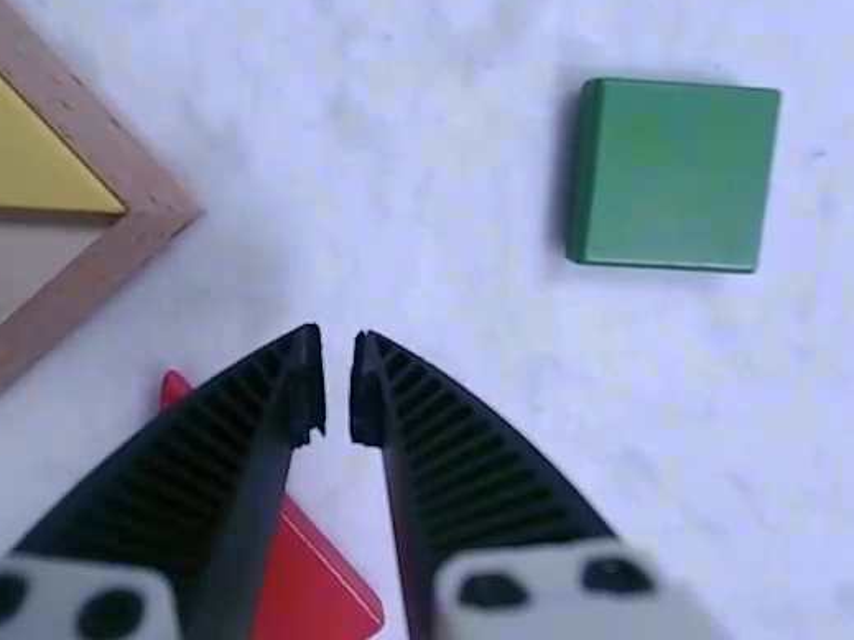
how wide the green square is?
A. 0.036 meters B. 0.069 meters
A
Tell me the distance from the viewpoint to the green square.
A. 0.138 meters B. 0.085 meters C. 0.052 meters D. 0.226 meters
A
